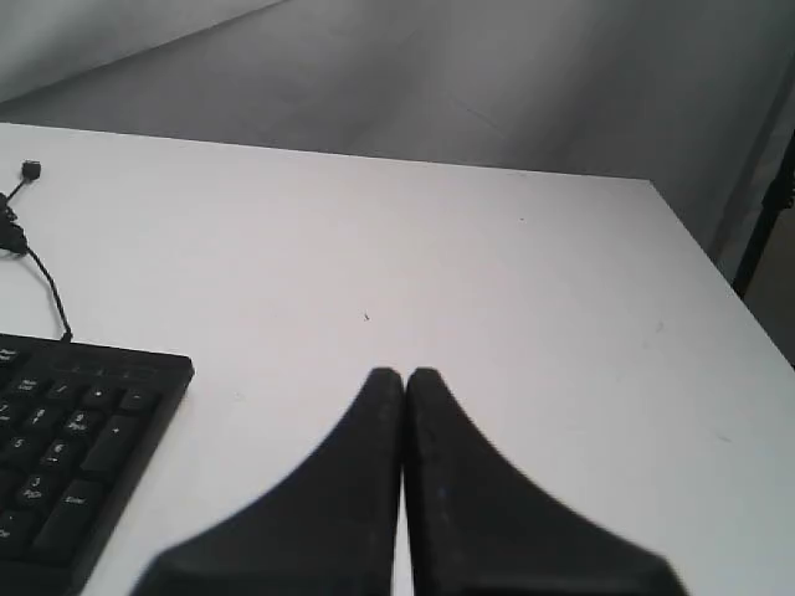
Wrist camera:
The off-center distance of the keyboard at column 87, row 410 from the gripper centerline is 15.4 cm left.
